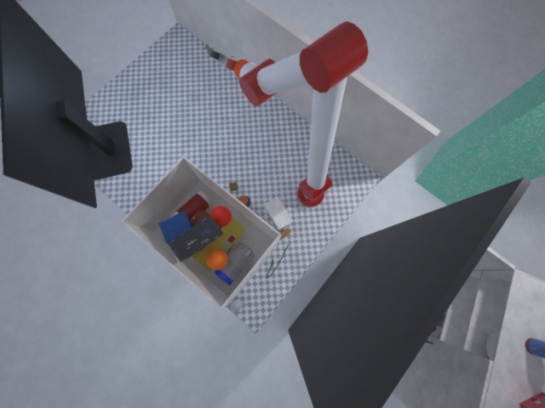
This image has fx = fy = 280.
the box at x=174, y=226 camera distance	862 millimetres
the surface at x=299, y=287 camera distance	1839 millimetres
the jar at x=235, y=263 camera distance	913 millimetres
